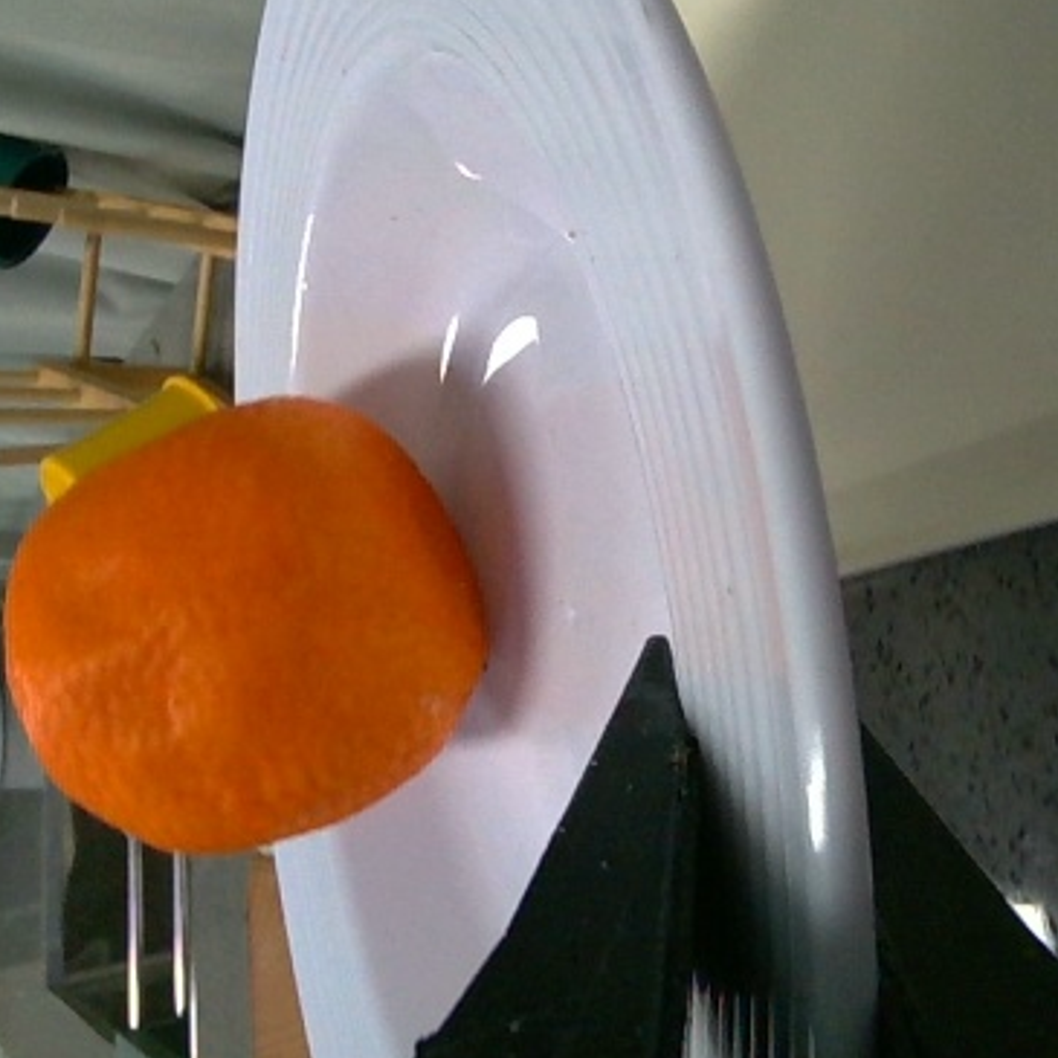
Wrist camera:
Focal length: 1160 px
How wide does the orange measure (centimeters)?
6.3 centimetres

Range to the orange (centimeters)?
15.1 centimetres

What distance separates the plate at 500,247 from the camera (centimeters)?
16.5 centimetres

